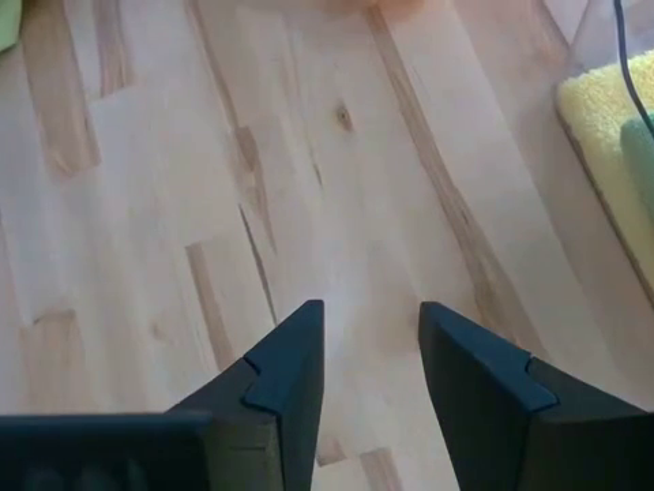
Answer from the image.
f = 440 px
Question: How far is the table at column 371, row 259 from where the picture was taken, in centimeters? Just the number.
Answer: 27.0

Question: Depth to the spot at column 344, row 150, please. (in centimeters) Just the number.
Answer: 28.3

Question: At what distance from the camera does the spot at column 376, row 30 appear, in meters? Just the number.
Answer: 0.289

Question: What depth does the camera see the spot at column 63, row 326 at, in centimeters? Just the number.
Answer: 30.3

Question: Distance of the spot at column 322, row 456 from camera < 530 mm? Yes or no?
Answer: Yes

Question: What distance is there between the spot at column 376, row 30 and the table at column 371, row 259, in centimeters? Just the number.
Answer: 15.2

